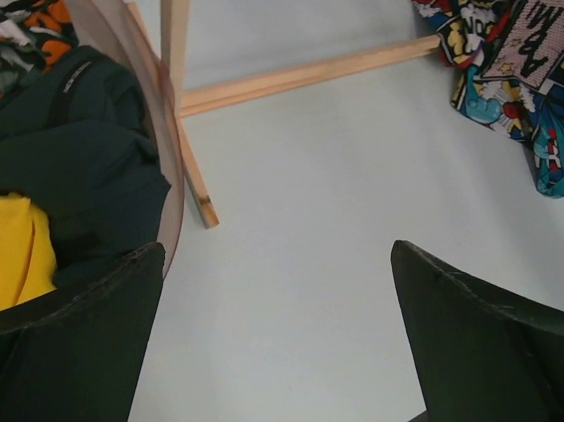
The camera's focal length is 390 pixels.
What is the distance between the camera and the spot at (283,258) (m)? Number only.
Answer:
0.447
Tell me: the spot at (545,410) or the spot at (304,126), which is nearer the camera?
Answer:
spot at (545,410)
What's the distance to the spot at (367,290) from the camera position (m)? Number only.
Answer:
0.468
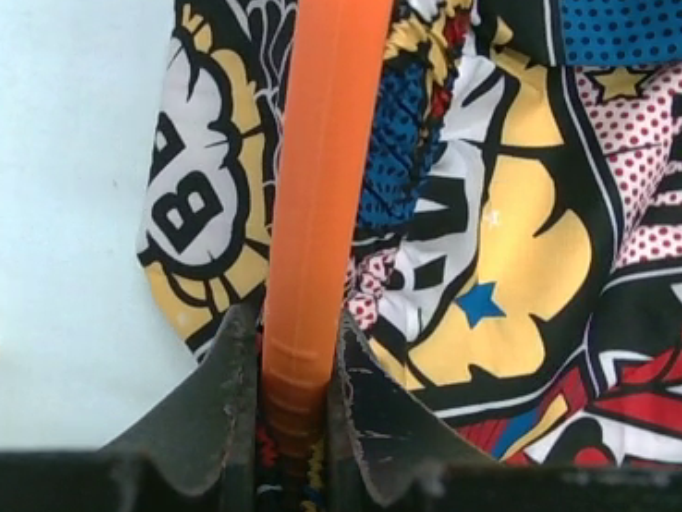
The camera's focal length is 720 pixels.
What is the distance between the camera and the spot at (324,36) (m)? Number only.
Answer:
0.088
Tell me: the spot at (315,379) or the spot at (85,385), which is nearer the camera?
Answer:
spot at (315,379)
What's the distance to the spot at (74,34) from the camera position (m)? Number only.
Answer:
0.276
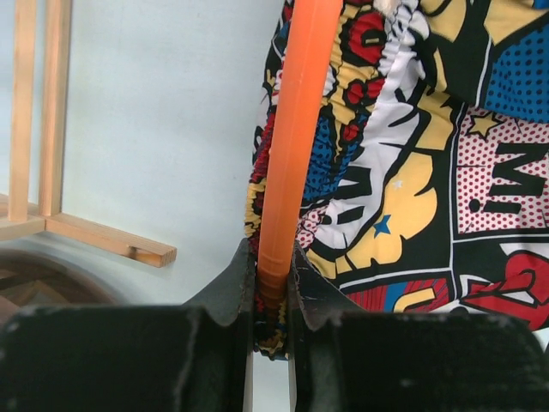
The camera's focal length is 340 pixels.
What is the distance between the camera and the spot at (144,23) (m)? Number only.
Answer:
0.281
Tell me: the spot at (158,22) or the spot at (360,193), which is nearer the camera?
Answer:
spot at (360,193)
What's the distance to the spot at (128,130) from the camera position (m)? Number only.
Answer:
0.300
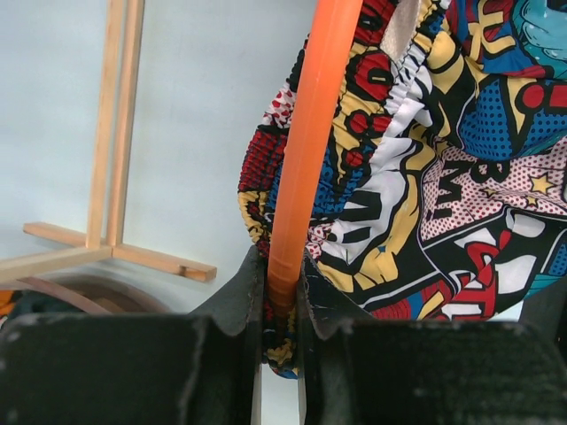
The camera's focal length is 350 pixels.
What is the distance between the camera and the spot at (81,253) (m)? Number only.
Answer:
0.362
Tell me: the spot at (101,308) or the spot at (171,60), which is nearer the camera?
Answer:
spot at (101,308)
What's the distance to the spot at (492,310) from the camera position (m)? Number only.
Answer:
0.246
